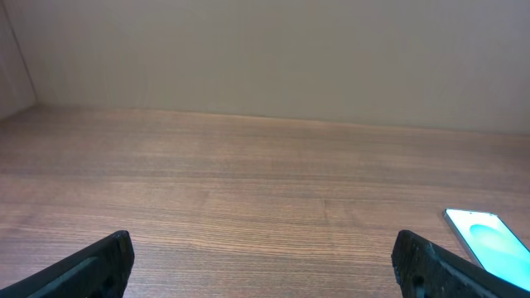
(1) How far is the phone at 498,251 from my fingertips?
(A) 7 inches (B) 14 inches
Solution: (B)
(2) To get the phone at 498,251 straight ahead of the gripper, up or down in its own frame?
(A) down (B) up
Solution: (A)
